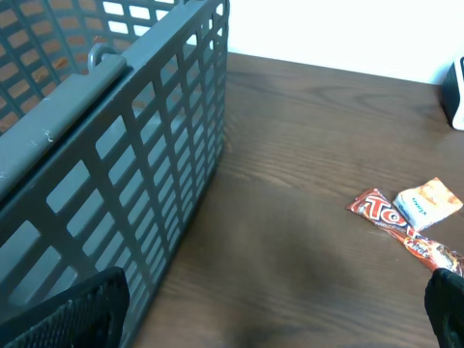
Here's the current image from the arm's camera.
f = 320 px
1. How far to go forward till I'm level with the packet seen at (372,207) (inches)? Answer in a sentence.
The along-axis distance from the fingertips to the packet seen at (372,207) works out to 11.0 in.
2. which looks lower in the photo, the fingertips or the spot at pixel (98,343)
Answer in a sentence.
In the photo, the spot at pixel (98,343) appears lower than the fingertips.
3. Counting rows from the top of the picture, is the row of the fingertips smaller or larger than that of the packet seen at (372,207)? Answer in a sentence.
The row number is larger for the fingertips.
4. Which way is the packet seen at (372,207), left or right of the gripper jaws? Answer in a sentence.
To grasp the packet seen at (372,207), the jaws have to slide right.
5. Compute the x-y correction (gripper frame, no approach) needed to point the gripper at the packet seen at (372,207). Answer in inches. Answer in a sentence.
The sideways and vertical offset from the gripper's axis to the packet seen at (372,207) is 5.0 in right and 5.8 in down.
